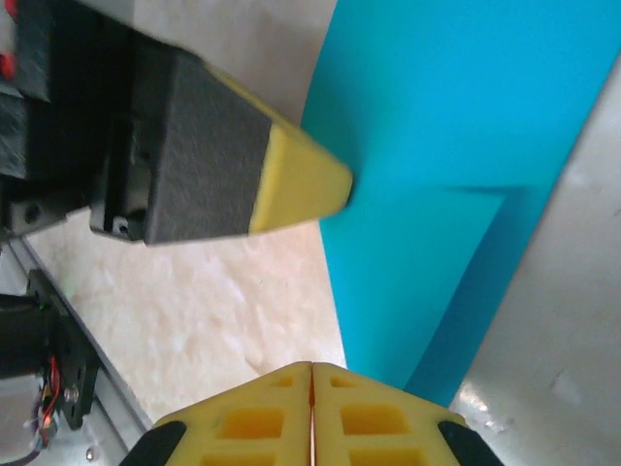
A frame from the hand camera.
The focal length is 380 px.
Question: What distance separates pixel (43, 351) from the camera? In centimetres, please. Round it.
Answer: around 34 centimetres

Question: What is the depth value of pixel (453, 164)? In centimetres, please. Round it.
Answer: around 12 centimetres

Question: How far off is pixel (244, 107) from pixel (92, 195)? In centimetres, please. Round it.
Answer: around 6 centimetres

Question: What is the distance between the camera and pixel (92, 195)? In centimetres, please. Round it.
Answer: around 13 centimetres

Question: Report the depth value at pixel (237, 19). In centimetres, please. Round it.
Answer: around 19 centimetres

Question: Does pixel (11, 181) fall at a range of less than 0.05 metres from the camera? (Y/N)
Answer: N

